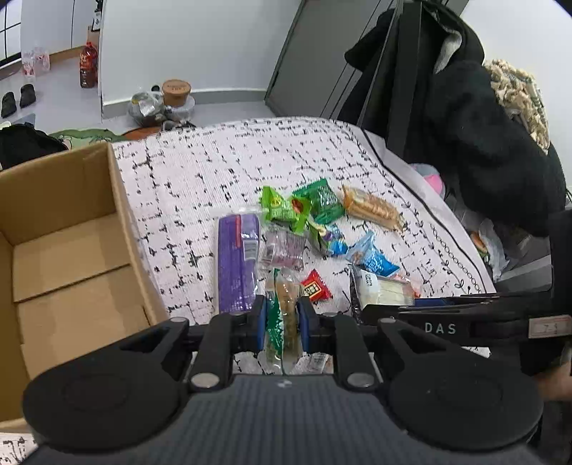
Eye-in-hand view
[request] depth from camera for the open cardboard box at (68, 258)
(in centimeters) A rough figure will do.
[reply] About 20 cm
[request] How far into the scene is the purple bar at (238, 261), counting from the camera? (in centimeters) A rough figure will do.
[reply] About 24 cm
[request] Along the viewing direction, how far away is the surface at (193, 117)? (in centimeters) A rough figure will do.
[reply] About 115 cm
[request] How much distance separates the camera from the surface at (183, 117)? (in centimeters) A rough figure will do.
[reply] About 107 cm
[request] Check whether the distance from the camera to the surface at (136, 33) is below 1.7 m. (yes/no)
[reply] Yes
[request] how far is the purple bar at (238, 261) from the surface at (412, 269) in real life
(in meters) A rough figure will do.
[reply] About 0.23 m
